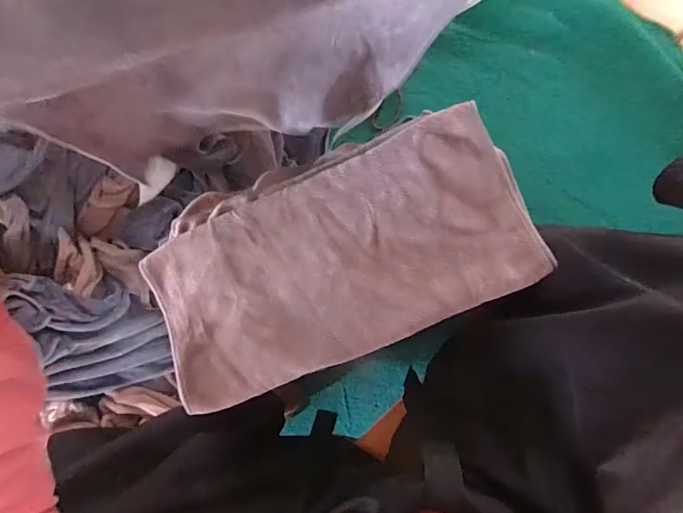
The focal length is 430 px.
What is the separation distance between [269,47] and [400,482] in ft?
1.23

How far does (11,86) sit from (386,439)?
503 mm

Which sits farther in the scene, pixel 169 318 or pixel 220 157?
pixel 220 157

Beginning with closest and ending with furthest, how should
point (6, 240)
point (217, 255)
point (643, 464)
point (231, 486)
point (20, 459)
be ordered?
point (20, 459)
point (643, 464)
point (217, 255)
point (231, 486)
point (6, 240)

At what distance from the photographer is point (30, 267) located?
64.5 cm

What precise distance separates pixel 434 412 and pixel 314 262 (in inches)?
8.74

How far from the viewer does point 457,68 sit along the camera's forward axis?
0.72m

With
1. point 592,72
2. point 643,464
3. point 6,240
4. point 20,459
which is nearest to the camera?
point 20,459

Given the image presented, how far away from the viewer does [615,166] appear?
666 millimetres

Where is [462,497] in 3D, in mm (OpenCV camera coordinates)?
(97, 193, 342)

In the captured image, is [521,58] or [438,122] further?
[521,58]

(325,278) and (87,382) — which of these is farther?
(87,382)

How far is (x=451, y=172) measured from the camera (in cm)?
36.6

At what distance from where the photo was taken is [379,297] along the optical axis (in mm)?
376

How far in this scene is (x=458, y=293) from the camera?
366mm

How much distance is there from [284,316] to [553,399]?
24.4 centimetres

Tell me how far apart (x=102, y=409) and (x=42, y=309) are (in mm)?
204

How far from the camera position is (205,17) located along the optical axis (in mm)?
214

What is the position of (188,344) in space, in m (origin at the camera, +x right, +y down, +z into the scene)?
(-0.140, 0.081, 0.391)

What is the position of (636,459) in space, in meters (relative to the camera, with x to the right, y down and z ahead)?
(0.209, 0.144, 0.303)

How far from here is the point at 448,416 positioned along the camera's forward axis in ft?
1.47

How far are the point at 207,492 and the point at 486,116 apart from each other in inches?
26.74

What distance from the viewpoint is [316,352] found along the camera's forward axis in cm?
37.9
